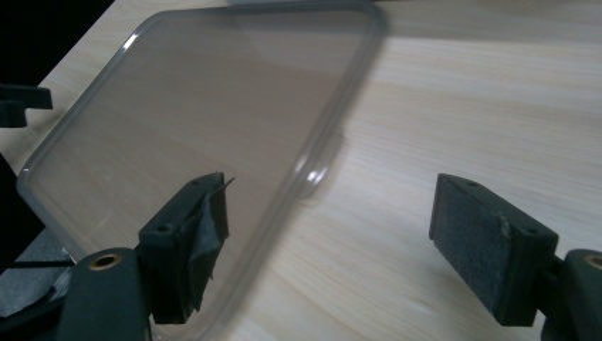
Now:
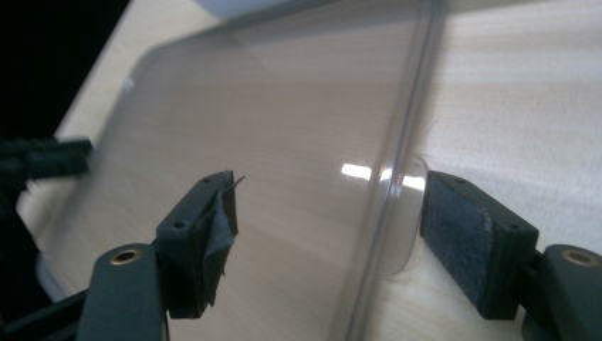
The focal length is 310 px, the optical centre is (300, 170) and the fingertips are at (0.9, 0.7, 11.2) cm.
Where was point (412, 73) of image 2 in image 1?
[354, 70]
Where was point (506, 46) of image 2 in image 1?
[420, 63]
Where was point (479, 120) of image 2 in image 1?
[396, 108]
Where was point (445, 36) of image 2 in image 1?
[381, 49]
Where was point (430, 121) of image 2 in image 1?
[358, 104]
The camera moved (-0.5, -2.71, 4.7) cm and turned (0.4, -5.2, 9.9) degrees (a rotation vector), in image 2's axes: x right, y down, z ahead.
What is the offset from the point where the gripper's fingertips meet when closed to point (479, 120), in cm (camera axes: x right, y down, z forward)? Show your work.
In image 1: (396, 108)
Lens distortion: small
Without the rotation = (396, 108) rotated by (-0.4, 5.2, -9.9) degrees = (415, 90)
Disparity in x = 415 − 479 = -64 px
Pixels from centre = 415 − 300 = 115 px
Depth = (focal length × move right − pixels from centre × move ahead) ÷ disparity = (310 × (-0.5) − 115 × 4.7) ÷ (-64) = (-155 − 540.5) ÷ (-64) = -695.5 ÷ (-64) = 10.9 cm
Right of the camera = (x − centre x) × depth ÷ focal length = (479 − 300) × 10.9 ÷ 310 = 6.3 cm
Down from the camera = (y − centre y) × depth ÷ focal length = (120 − 170) × 10.9 ÷ 310 = -1.8 cm
Offset = (right, down, depth) − fingertips = (6.3, -1.8, 10.9) − (0.9, 0.7, 11.2) = (5.4, -2.5, -0.3) cm
Between the fingers? no
